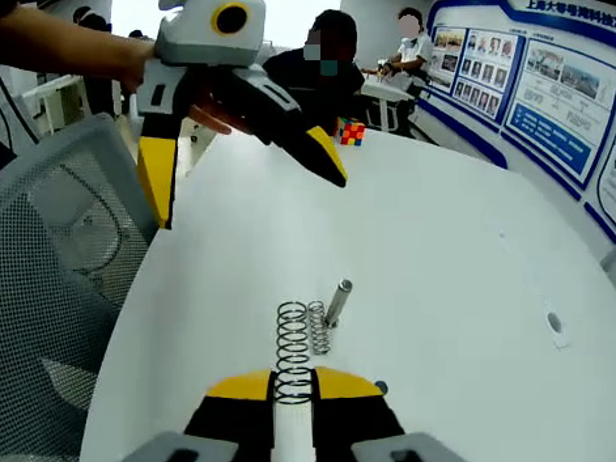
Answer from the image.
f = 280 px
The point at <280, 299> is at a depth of 26.8cm.
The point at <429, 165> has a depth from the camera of 65.8cm.
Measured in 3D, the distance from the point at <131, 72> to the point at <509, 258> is 59.6cm.
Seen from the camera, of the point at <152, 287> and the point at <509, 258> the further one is the point at <509, 258>.
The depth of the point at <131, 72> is 17.5cm.
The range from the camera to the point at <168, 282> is 25.5cm.
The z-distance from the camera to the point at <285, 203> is 39.9cm.
